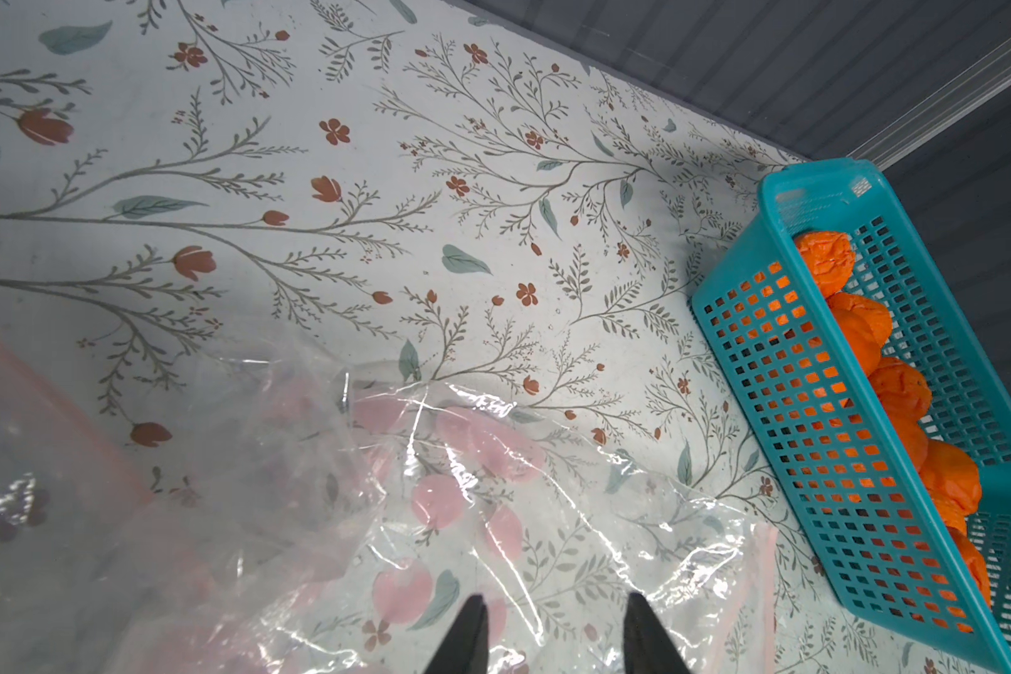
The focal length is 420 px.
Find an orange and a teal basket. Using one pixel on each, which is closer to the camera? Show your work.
Orange: at (826, 252), depth ≈ 40.7 cm
Teal basket: at (856, 494), depth ≈ 29.3 cm
Compare the depths: 29.3 < 40.7
Closer: teal basket
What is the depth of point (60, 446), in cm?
15.4
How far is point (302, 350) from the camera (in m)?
0.20
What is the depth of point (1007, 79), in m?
0.56
